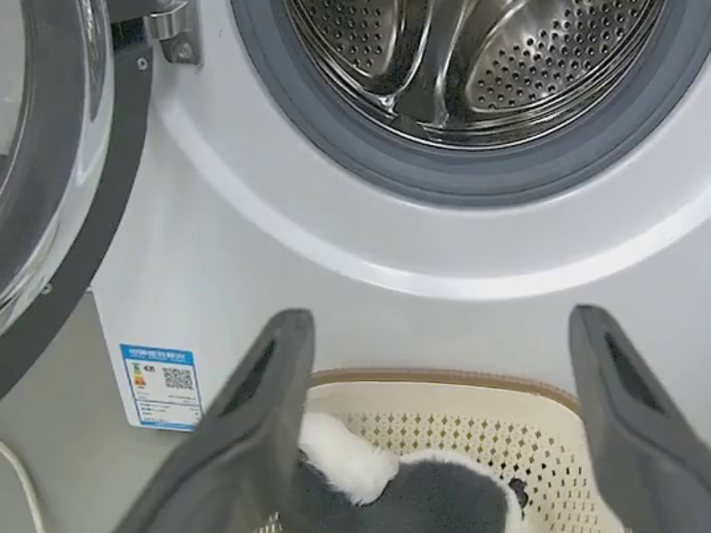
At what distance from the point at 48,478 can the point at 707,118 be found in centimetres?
68.9

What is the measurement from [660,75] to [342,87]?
0.774ft

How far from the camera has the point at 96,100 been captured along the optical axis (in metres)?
0.324

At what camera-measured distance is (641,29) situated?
0.437 m

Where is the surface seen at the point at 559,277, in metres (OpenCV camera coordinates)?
(0.169, 0.010, 0.519)

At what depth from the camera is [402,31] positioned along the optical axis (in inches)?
20.07

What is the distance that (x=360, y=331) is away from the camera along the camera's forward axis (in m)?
0.576

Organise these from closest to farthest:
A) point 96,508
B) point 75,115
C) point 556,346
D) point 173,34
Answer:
point 75,115
point 173,34
point 556,346
point 96,508

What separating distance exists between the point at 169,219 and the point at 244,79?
5.16 inches

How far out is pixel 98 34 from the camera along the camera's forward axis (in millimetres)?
311

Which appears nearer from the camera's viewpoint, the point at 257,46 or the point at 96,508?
the point at 257,46

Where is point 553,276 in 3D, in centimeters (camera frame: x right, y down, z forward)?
(16.5, 0.9, 52.2)

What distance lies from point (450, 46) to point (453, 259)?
170 millimetres

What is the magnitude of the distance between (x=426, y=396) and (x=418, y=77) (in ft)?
0.917

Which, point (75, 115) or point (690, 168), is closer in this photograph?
point (75, 115)

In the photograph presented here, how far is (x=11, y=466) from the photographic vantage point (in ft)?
2.281

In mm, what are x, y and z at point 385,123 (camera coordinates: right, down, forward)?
(24, -113, 518)

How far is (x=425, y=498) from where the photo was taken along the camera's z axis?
50.3 centimetres

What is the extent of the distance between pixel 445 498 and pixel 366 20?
380 mm

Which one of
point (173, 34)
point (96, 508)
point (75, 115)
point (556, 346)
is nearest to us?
point (75, 115)

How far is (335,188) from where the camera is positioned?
1.727 feet

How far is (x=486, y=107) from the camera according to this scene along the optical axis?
0.500 m
